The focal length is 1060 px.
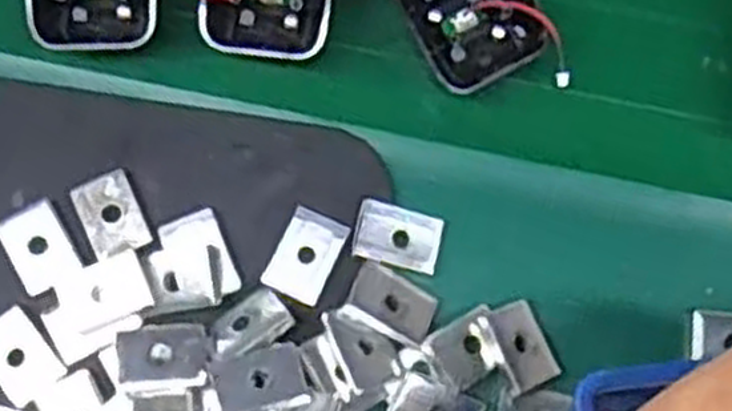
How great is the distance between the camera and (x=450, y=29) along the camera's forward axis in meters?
0.376

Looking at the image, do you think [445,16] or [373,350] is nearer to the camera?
[373,350]

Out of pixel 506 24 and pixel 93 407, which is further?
pixel 506 24

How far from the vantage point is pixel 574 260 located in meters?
0.363

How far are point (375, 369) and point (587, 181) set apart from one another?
0.103 metres

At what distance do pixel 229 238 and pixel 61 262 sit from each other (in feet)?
0.179

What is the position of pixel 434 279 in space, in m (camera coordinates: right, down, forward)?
(0.023, 0.025, 0.354)

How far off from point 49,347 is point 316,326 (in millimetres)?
87

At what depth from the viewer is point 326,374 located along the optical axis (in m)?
0.335

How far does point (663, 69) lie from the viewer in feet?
1.270

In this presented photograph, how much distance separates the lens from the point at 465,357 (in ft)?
1.122

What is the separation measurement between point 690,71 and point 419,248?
0.123 m

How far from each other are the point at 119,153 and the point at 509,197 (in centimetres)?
13.4

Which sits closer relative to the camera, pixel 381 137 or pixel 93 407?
pixel 93 407

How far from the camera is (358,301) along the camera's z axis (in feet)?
1.124

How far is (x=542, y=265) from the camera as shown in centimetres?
36.1

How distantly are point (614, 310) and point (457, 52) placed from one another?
10.5 centimetres

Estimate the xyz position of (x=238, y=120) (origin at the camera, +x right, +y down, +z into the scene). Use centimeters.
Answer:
(-4.4, -2.9, 36.7)

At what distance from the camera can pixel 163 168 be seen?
1.185ft

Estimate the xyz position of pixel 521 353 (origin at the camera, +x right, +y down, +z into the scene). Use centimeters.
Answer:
(5.0, 4.8, 34.2)

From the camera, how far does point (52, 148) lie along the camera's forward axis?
36.2cm
